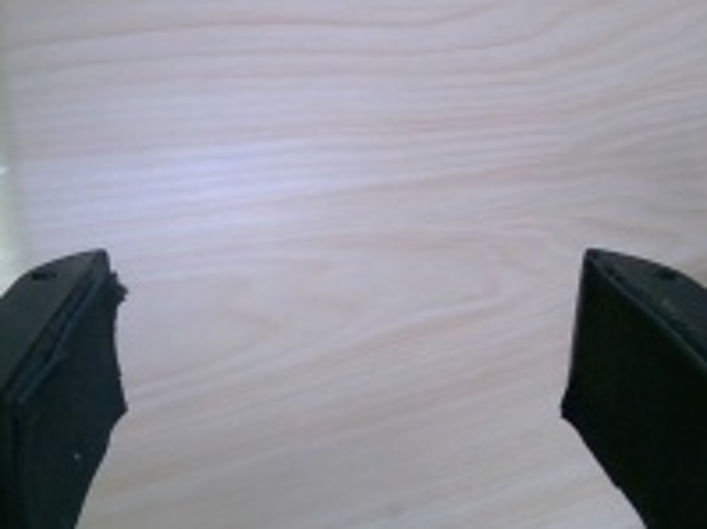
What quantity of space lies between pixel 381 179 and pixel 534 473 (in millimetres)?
155

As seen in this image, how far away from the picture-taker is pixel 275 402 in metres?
0.317

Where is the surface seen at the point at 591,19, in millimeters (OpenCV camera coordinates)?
(127, -132, 429)

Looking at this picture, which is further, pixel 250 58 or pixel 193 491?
pixel 250 58

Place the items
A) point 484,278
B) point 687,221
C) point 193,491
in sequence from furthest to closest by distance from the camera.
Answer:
1. point 687,221
2. point 484,278
3. point 193,491

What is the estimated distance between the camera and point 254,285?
320 mm

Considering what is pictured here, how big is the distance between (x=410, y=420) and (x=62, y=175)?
0.593ft

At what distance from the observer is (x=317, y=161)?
0.341 m

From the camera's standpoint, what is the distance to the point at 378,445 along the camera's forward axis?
0.336 metres

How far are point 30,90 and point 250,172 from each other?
3.72 inches

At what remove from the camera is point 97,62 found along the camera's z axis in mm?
303

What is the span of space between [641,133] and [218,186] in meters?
0.243

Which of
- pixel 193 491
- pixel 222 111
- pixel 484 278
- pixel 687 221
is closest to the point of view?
pixel 193 491

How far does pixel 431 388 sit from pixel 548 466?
0.240ft

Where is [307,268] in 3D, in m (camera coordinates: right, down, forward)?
(-0.021, 0.001, 0.332)

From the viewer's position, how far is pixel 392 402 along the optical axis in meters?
0.342

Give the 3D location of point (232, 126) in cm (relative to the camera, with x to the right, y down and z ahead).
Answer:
(-5.2, -5.9, 32.5)

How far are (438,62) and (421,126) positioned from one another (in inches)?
1.40

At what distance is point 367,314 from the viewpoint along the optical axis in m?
0.342

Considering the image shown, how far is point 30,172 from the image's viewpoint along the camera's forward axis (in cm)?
28.5

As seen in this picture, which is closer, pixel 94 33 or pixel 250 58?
pixel 94 33

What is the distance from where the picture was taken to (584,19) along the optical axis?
42.7cm

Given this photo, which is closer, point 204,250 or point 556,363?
point 204,250
